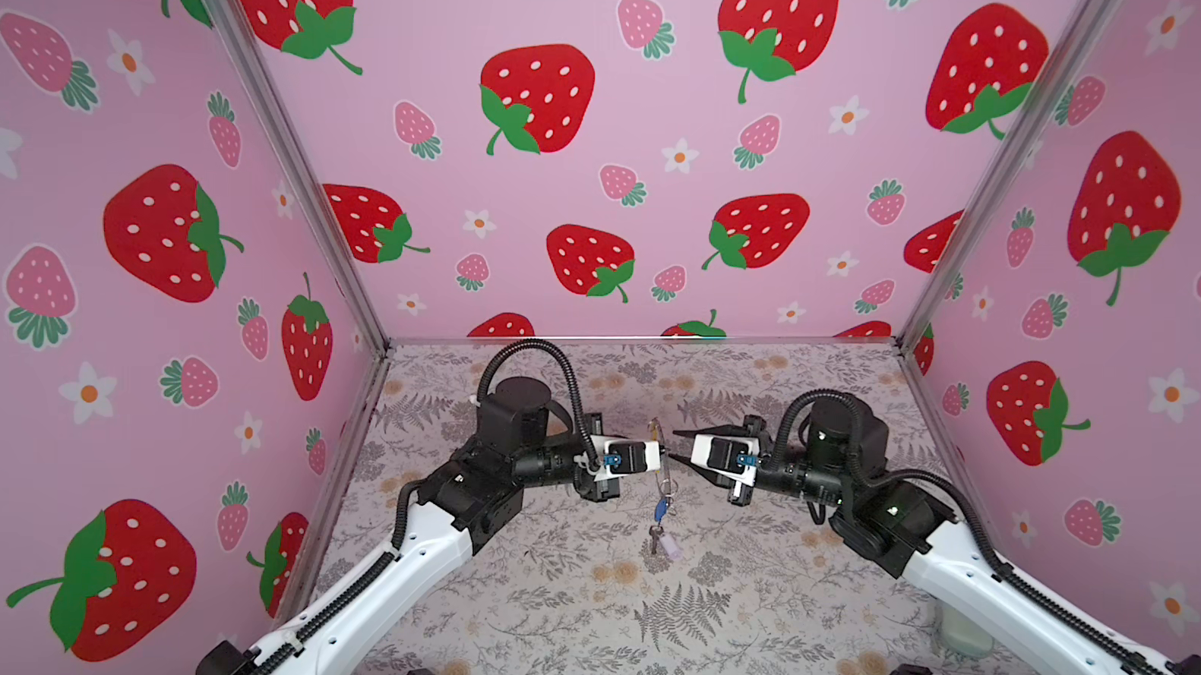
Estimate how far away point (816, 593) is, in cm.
88.6
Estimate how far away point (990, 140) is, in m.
0.937
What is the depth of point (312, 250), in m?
1.033
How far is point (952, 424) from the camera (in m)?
1.134
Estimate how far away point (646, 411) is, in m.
1.124
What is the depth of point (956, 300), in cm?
111.3
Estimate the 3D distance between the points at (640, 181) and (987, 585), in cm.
80.1
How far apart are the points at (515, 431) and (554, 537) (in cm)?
44.8
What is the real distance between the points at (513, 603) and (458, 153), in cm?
75.7
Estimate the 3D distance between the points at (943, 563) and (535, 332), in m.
0.960
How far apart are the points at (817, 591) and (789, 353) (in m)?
0.533
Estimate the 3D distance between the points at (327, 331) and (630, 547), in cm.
71.6
